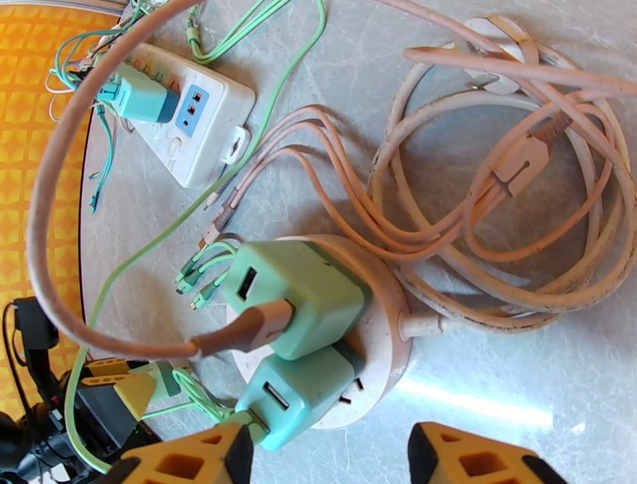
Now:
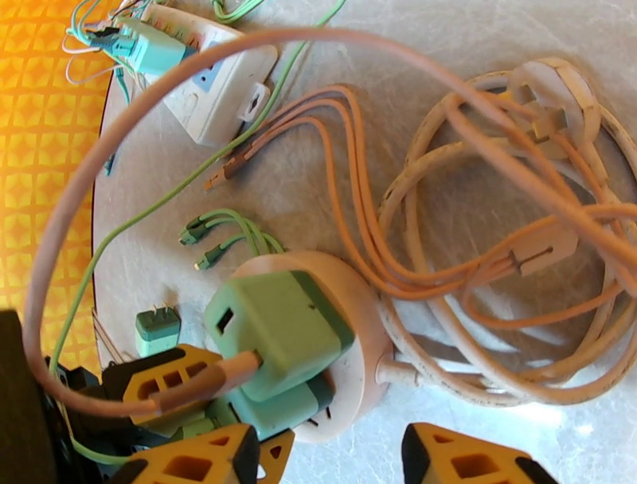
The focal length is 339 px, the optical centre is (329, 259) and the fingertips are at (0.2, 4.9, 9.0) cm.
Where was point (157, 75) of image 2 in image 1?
[141, 120]
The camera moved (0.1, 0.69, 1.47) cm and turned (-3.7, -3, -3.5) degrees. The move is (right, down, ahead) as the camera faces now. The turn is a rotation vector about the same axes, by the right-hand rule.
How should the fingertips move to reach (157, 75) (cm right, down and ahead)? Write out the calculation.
Match in image 1: (141, 120)
Lens distortion: too large to triangulate
Depth by eye: about 18.2 cm
Right of the camera: about -12.0 cm
Down from the camera: about -12.9 cm
Offset = (right, down, depth) - fingertips = (-12.0, -12.9, 18.2) - (0.2, 4.9, 9.0) = (-12.2, -17.8, 9.2) cm
Between the fingers? no
